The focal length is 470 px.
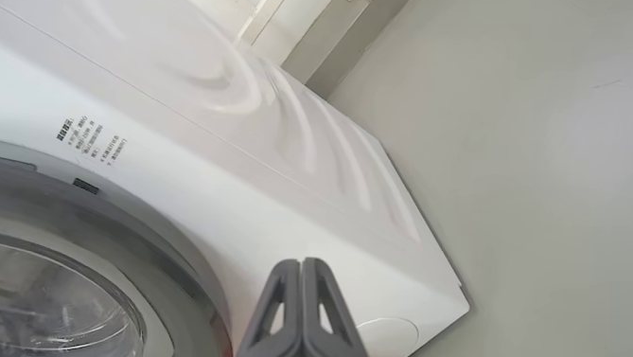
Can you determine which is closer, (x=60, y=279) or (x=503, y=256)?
(x=60, y=279)

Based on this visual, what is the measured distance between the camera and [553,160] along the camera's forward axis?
0.640 meters

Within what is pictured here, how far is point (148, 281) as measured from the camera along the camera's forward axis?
1.347 ft

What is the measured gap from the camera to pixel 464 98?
0.863 m

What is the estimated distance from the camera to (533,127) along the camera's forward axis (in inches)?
27.56

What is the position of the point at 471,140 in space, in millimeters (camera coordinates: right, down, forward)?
(253, -60, 790)

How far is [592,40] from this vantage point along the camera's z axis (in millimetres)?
693

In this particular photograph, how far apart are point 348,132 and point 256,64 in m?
0.205

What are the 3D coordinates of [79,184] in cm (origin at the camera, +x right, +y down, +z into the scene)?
(-21.4, 0.5, 40.4)

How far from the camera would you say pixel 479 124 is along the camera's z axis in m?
0.794

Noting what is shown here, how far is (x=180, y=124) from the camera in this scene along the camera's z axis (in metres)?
0.430

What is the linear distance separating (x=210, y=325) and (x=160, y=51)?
1.038 ft

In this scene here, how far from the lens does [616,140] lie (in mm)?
585

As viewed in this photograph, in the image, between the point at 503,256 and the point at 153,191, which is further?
the point at 503,256

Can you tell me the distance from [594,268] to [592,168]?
13.4 centimetres

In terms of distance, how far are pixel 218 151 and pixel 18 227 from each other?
18.4cm

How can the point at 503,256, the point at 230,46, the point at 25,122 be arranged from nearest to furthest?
1. the point at 25,122
2. the point at 503,256
3. the point at 230,46

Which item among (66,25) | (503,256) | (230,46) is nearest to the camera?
(66,25)

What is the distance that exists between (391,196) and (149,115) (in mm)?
410

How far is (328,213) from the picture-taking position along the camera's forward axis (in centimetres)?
50.2

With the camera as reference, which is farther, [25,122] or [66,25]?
[66,25]

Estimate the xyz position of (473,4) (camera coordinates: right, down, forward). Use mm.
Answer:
(311, -345, 987)

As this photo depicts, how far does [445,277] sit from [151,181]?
14.95 inches
